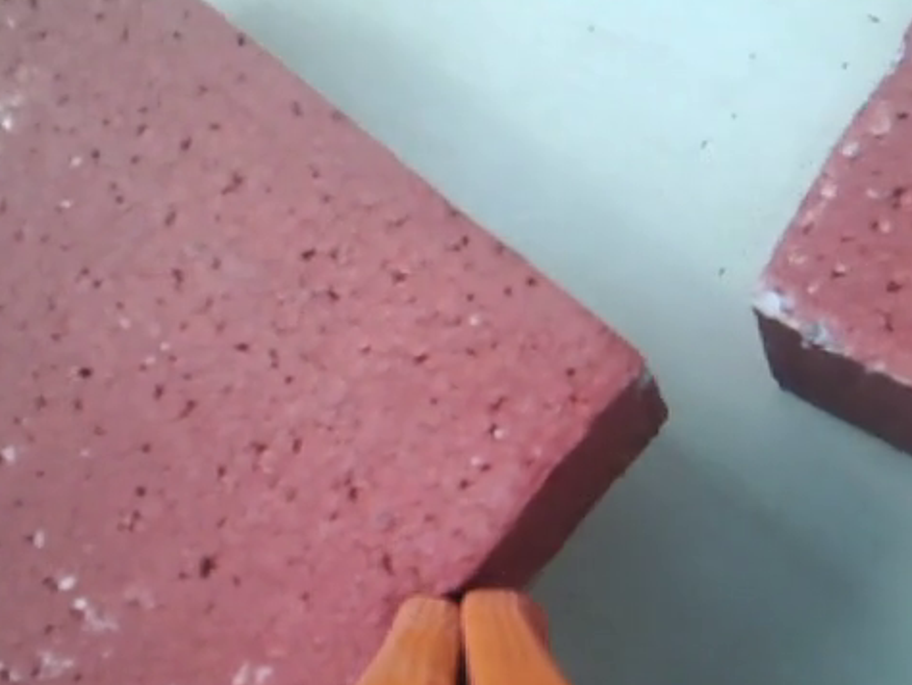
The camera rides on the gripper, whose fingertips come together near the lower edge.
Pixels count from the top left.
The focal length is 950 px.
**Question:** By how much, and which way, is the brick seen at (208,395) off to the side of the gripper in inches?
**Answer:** Close to 1.4in to the left.

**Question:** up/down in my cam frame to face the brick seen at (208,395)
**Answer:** Up, in the image.

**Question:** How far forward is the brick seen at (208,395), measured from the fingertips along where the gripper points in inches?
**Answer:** 1.1in more.

